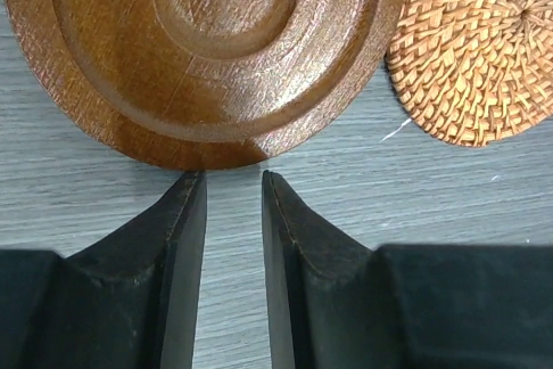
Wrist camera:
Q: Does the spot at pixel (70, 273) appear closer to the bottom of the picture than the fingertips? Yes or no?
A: Yes.
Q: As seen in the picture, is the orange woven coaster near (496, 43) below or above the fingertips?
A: Above.
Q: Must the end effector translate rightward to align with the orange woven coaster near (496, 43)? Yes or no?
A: Yes.
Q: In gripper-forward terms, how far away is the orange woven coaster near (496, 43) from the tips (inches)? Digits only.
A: 1.6
